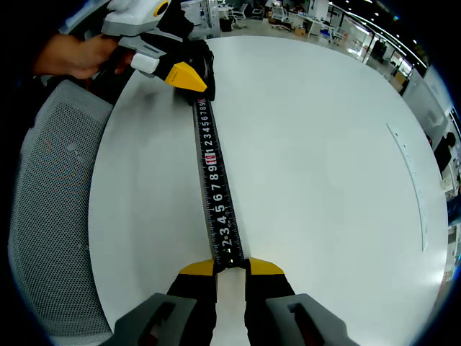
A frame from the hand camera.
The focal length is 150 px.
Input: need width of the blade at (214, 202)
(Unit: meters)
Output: 0.022 meters.
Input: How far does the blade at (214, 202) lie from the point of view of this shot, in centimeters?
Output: 12.0 centimeters.
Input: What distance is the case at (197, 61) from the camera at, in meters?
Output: 0.142 meters.
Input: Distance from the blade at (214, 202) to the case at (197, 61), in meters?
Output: 0.172 meters.
